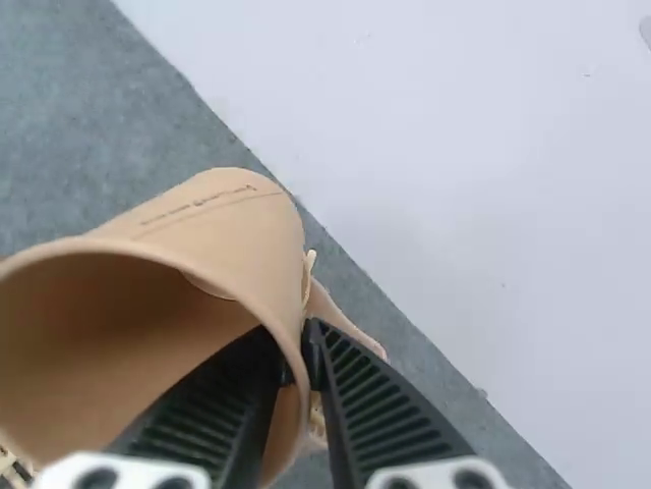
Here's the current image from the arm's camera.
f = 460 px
Q: In this picture, how far from the camera is point [432, 44] in cm?
A: 35.9 cm
Q: I'd like the distance from the camera to the white wall @ [458, 153]. [cm]
A: 39.1 cm
Q: Estimate the distance from the camera to point [218, 59]. [cm]
A: 46.1 cm
Q: Estimate how far from the lens point [551, 379] is. [cm]
A: 46.2 cm
Q: Depth of point [464, 97] from the viewer in cm?
A: 36.6 cm
